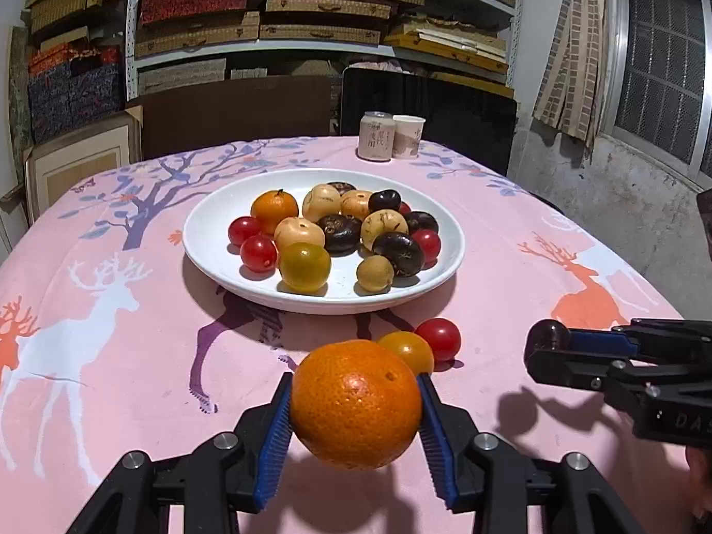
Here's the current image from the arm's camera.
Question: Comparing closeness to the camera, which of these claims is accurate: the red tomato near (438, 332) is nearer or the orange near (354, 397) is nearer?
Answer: the orange is nearer

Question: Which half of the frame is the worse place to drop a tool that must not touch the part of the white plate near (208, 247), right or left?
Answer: left

